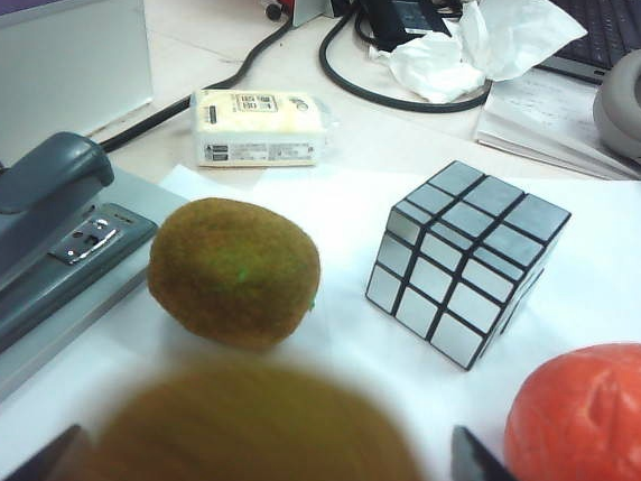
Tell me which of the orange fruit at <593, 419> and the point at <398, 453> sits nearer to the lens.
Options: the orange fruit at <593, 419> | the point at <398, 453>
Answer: the orange fruit at <593, 419>
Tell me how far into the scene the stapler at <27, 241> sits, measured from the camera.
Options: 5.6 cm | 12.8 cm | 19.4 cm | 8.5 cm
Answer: 19.4 cm
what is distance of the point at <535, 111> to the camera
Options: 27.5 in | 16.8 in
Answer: 16.8 in
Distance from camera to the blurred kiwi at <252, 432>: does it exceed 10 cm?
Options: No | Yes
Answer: Yes
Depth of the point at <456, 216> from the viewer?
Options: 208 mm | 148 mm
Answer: 208 mm
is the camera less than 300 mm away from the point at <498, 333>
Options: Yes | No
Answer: Yes
